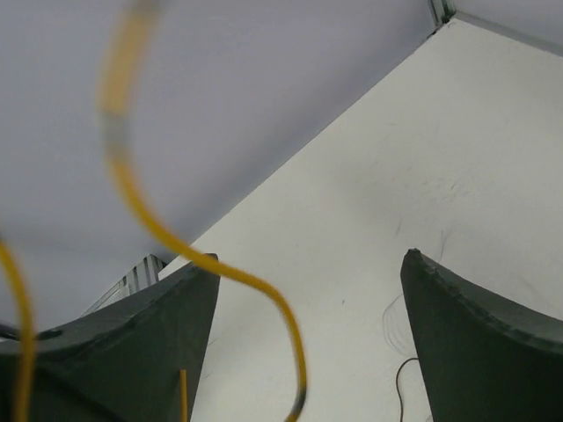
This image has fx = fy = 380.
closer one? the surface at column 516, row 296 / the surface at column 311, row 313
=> surface at column 516, row 296
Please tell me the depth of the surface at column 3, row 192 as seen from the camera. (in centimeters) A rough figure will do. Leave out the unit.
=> 61
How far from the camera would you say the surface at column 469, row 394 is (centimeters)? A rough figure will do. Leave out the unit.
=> 8
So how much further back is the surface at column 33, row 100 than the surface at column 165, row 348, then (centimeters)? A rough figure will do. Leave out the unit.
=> 45
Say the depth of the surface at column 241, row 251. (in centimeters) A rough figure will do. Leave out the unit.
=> 64
